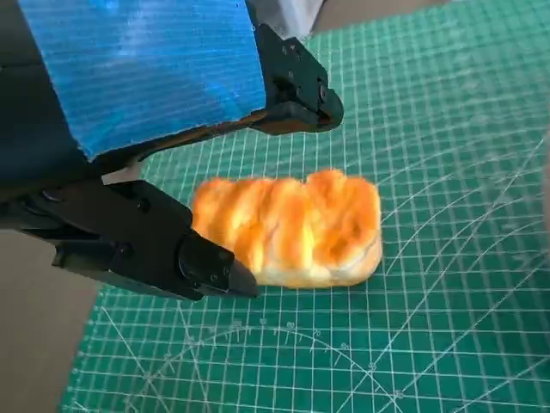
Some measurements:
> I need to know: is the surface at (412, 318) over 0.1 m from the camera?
yes
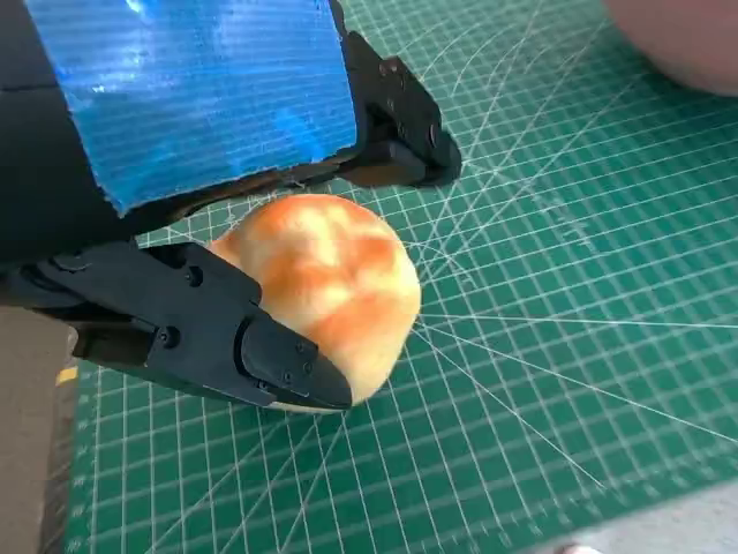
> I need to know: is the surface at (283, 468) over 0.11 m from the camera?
yes
